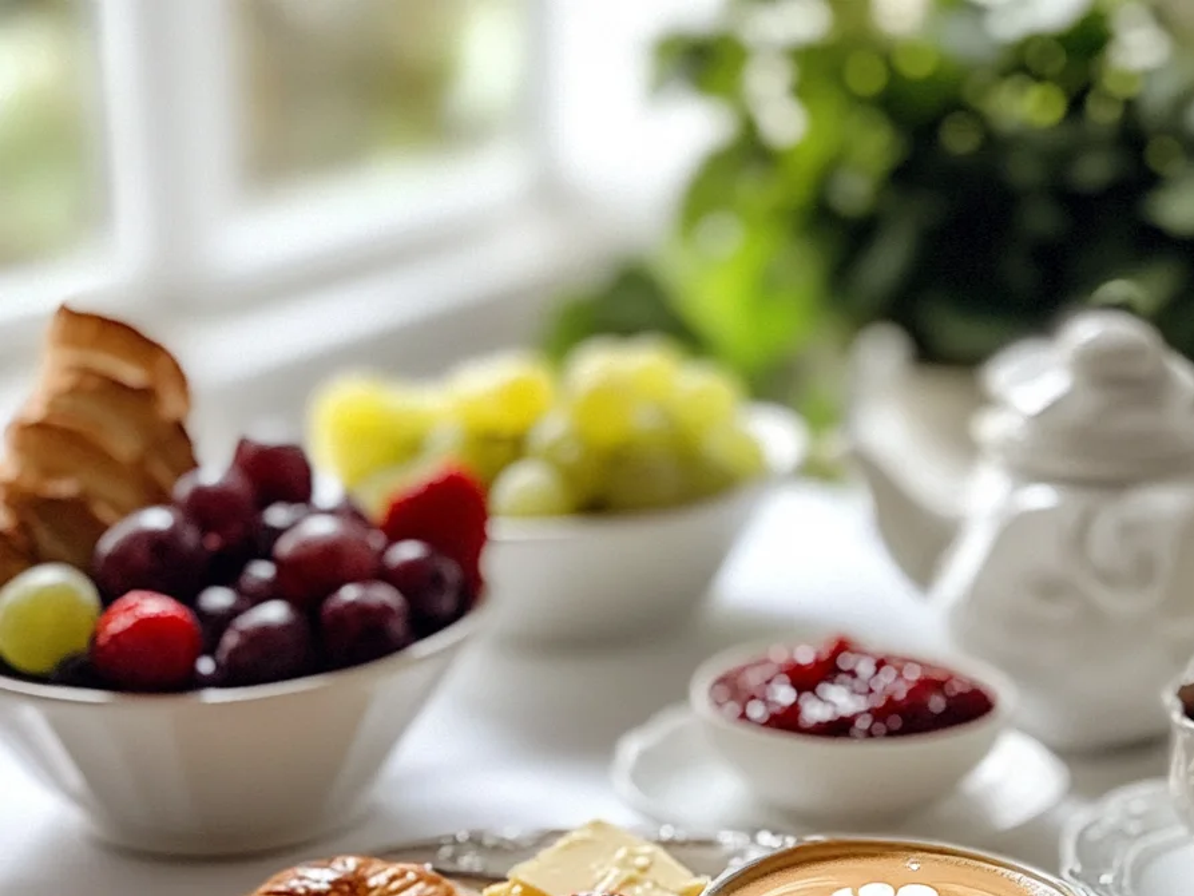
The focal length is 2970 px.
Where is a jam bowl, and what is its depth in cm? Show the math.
Location: (847, 726)
Endpoints: (695, 716), (996, 734)
Span in the image = sqrt((996 - 695)**2 + (734 - 716)**2) = 302 px
True span ~ 9.4 cm
Depth = focal length * true span / span in the image = 2970 * 9.4 / 302 = 92.4 cm
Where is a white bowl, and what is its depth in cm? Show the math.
Location: (848, 760)
Endpoints: (710, 744), (982, 757)
Span in the image = sqrt((982 - 710)**2 + (757 - 744)**2) = 272 px
True span ~ 8.4 cm
Depth = focal length * true span / span in the image = 2970 * 8.4 / 272 = 91.7 cm
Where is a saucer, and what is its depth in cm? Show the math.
Location: (728, 803)
Endpoints: (613, 774), (1060, 799)
Span in the image = sqrt((1060 - 613)**2 + (799 - 774)**2) = 448 px
True span ~ 14.4 cm
Depth = focal length * true span / span in the image = 2970 * 14.4 / 448 = 95.5 cm
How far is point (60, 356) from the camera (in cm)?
98.4
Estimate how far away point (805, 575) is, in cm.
121.8
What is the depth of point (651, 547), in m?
1.094
